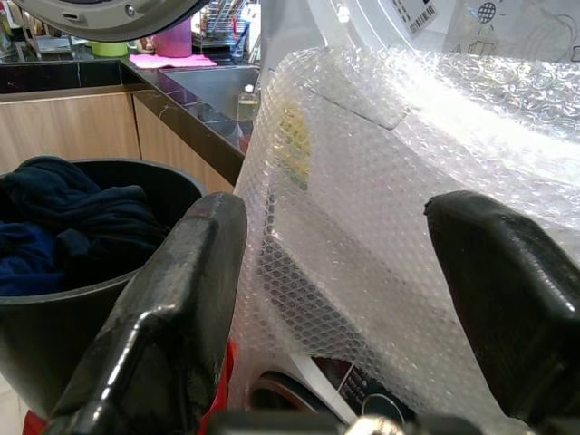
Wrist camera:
I want to know how far the spot at pixel column 303, row 35 is from the spot at pixel column 557, row 62. Use inches. Round it. Leave out the unit. -> 7
I want to know how far the spot at pixel column 175, row 79 is from the spot at pixel column 405, row 382. Use inches. Round it. Leave out the unit. -> 34
I want to know how far the spot at pixel column 568, row 268 is from the spot at pixel column 101, row 76. Use inches. Round it. Leave out the unit. -> 43
Please tell me the depth of the spot at pixel column 557, row 62 as seen from the camera. Use inches. Round it. Leave out the unit. -> 7
